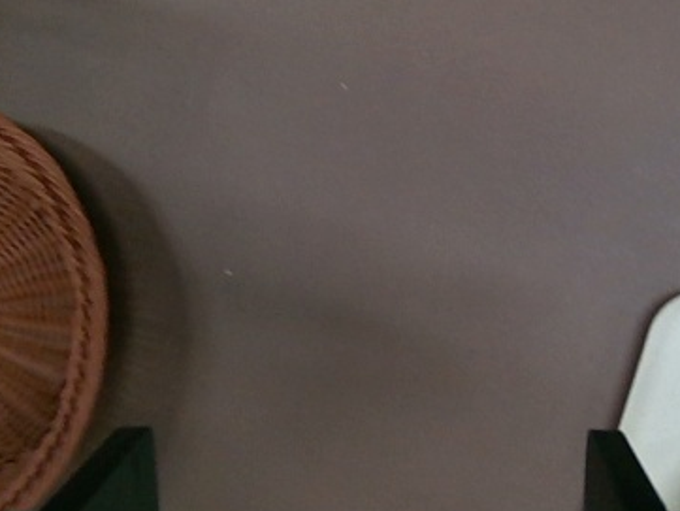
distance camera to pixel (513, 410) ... 44.1 centimetres
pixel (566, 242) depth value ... 43.2 centimetres
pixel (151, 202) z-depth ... 50.0 centimetres
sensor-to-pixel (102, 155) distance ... 50.9 centimetres
